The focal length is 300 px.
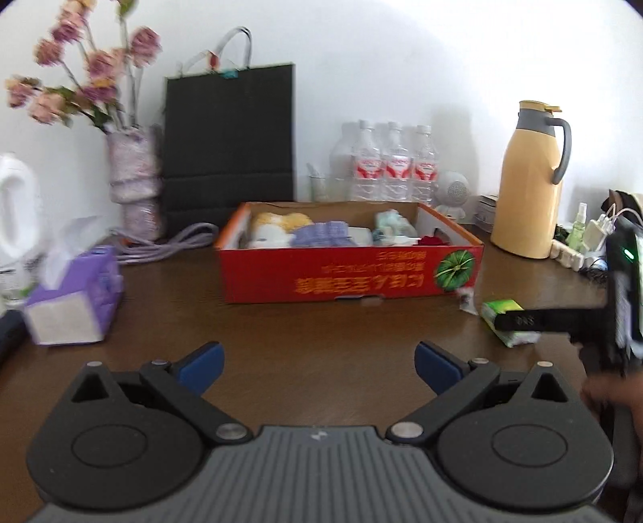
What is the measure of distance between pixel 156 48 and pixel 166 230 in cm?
35.3

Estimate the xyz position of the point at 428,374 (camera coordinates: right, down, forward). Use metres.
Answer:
(0.047, 0.046, 0.120)

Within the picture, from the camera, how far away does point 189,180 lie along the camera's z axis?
1.649 feet

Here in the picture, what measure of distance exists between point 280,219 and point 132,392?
41.9cm

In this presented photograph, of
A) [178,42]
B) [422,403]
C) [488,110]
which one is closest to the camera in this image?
[422,403]

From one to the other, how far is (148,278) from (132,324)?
122mm

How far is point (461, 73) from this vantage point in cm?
53.6

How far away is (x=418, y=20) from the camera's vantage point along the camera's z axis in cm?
47.8

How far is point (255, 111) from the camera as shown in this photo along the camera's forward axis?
1.522ft

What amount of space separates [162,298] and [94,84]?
1.261 ft

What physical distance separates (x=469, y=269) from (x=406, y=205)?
22.4 centimetres

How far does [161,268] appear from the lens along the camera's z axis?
43.7cm

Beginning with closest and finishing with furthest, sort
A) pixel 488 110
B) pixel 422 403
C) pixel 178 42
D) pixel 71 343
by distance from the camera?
pixel 422 403
pixel 71 343
pixel 178 42
pixel 488 110

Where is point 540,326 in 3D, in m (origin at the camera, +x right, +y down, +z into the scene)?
(0.192, 0.049, 0.208)

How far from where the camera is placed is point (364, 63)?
20.68 inches

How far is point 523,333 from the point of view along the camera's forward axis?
0.842ft

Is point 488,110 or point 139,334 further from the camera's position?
point 488,110

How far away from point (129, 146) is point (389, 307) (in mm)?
534

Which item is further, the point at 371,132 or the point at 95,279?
the point at 371,132

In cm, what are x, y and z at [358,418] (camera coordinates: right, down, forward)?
(2.8, 11.2, 20.6)

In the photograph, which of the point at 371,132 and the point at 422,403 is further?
the point at 371,132

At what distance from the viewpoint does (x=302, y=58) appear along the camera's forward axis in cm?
51.4

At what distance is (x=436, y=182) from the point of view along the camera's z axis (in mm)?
604
